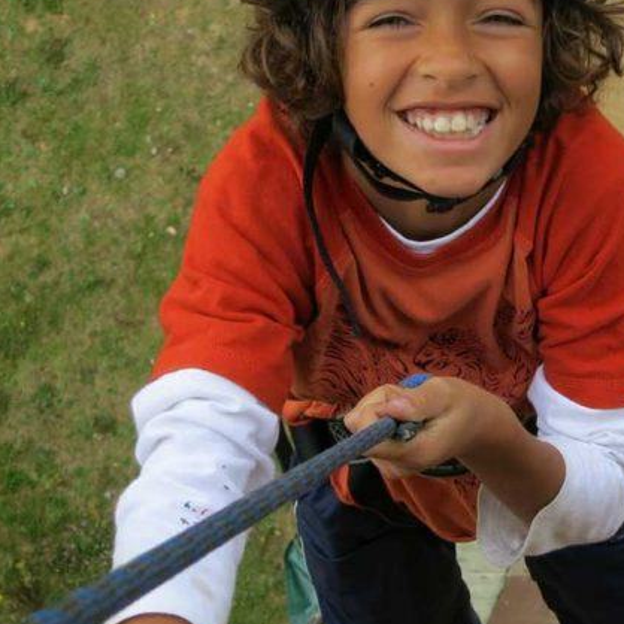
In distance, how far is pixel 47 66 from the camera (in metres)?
8.69

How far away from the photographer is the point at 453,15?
241 cm

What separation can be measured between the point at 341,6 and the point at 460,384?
75 cm

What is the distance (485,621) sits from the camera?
4733mm

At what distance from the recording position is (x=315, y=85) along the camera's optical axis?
8.49 feet

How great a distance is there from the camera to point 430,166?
242cm

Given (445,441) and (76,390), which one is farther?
(76,390)

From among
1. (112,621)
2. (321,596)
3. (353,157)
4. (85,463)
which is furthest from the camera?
(85,463)

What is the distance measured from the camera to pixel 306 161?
2513 millimetres

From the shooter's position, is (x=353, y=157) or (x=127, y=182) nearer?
(x=353, y=157)

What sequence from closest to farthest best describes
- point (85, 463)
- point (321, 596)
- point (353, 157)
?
point (353, 157) → point (321, 596) → point (85, 463)

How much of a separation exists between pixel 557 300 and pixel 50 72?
6.45 metres

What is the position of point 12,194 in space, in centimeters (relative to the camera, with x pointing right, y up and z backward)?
(-148, 58, -840)

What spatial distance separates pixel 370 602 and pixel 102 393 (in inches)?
198

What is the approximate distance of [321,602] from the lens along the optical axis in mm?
3123

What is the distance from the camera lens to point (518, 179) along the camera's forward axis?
102 inches

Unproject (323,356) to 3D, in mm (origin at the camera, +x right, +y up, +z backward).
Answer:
(18, -70, -2681)

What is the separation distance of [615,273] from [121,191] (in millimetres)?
5894

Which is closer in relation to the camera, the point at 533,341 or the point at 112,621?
the point at 112,621

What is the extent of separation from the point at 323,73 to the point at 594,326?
0.56 metres

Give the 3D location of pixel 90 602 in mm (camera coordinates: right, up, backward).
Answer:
(-165, -216, -1247)

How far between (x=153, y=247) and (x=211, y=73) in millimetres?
993

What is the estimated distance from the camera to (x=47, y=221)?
327 inches
